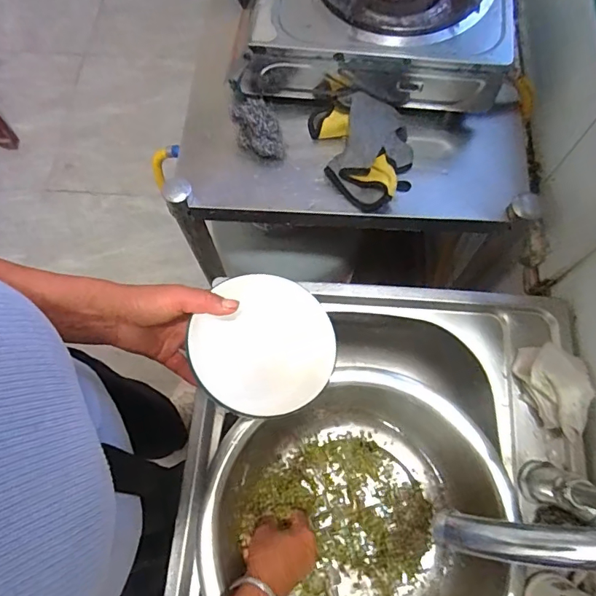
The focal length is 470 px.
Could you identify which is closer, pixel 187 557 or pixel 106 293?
pixel 106 293

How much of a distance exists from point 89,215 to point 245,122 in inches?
41.41

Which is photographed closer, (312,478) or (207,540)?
(207,540)

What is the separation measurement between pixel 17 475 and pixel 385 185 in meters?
0.503

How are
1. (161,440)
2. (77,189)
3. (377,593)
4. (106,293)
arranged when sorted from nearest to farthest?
1. (106,293)
2. (377,593)
3. (161,440)
4. (77,189)

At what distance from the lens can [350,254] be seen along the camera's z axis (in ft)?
2.946

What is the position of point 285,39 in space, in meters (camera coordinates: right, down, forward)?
(-0.016, -0.320, 0.583)

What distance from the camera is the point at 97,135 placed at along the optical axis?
1.613 metres

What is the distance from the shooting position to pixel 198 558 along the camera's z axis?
0.502 metres

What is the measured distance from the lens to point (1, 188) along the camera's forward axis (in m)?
1.504

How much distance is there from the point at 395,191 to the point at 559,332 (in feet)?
0.838

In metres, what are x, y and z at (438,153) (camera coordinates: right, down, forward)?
(0.202, -0.208, 0.675)

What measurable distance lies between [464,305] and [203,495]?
0.373 m

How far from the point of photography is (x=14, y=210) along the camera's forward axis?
1481 mm

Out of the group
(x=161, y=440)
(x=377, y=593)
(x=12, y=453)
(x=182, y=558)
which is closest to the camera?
(x=12, y=453)

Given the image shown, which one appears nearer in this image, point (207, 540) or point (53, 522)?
point (53, 522)

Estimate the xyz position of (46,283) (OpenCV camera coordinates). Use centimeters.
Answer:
(-20.8, -1.2, 38.9)

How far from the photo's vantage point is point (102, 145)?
5.219ft

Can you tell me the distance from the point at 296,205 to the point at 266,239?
27.4 cm

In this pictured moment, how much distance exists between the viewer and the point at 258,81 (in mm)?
641

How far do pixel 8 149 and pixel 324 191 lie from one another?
4.506 feet

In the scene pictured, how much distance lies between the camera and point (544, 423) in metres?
0.500

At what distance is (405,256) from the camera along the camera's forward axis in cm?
87.6
